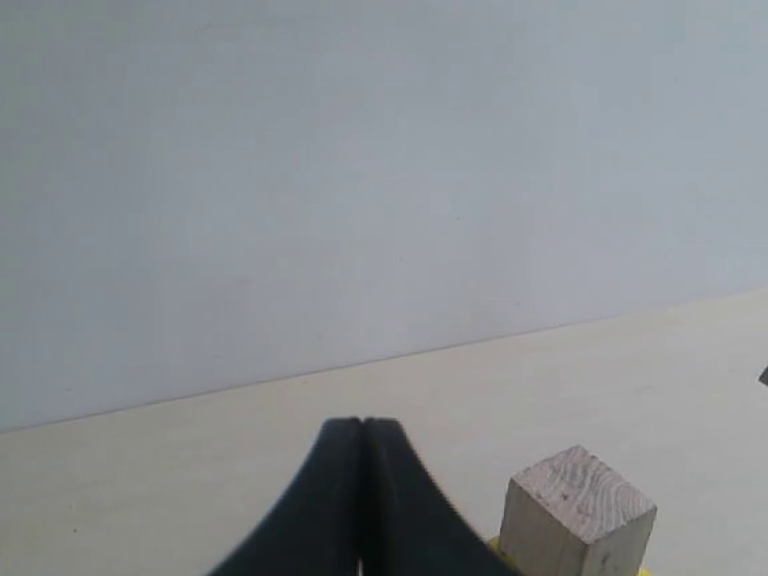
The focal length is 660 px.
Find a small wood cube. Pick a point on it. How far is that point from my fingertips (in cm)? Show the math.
Where the fingertips would meet: at (369, 467), depth ≈ 12.0 cm
Small wood cube: at (575, 528), depth ≈ 29.5 cm
Forward = object depth - fingertip depth = 29.5 - 12.0 = 17.5 cm
Right of the fingertips ≈ 9.4 cm
Down from the fingertips ≈ 7.3 cm
Distance = sqrt(forward^2 + right^2 + down^2) = sqrt(17.5^2 + 9.4^2 + 7.3^2) = 21.2 cm
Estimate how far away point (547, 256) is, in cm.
77.1
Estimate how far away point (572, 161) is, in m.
0.723
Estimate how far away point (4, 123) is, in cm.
52.0
